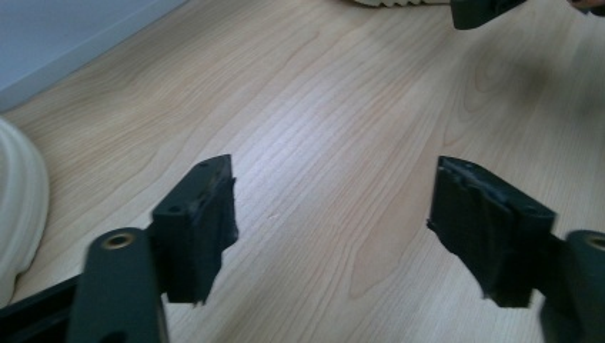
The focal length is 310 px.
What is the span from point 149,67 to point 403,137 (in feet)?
0.566

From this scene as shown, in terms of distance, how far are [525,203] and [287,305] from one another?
0.369ft

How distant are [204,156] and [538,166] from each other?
23.8cm

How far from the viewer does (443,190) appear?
0.096 m

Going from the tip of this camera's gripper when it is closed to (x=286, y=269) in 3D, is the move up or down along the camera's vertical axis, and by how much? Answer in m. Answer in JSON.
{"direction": "down", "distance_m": 0.047}

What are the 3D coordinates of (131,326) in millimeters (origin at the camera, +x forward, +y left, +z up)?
(48, 27, -24)

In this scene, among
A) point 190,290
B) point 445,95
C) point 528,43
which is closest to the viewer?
point 190,290

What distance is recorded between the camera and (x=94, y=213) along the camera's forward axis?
149mm

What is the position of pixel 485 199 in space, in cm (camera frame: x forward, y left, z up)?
(7.8, -4.6, -0.7)

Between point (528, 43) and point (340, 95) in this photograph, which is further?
point (528, 43)

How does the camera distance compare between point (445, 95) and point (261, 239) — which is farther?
point (445, 95)

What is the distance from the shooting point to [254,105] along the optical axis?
19.9 centimetres

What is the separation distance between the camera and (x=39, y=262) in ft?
0.442

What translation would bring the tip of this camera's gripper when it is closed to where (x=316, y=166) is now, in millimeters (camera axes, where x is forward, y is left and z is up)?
(76, 2, 5)

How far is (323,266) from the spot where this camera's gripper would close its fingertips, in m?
0.068

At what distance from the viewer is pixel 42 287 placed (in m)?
0.131

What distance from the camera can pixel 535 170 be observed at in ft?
0.745

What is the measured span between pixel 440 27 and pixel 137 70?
0.258m

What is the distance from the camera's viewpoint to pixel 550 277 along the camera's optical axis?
0.068 m

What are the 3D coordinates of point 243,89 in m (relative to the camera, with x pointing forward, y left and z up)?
(0.202, 0.039, 0.054)

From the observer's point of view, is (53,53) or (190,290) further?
(53,53)

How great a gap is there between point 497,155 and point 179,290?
23.4cm

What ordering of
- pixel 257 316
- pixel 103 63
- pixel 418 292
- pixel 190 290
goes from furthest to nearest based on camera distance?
pixel 103 63 → pixel 418 292 → pixel 257 316 → pixel 190 290

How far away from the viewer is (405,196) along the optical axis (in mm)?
192

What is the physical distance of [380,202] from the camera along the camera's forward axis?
0.610ft

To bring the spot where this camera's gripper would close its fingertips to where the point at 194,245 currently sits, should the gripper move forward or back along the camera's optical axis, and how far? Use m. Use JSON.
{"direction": "back", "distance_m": 0.042}
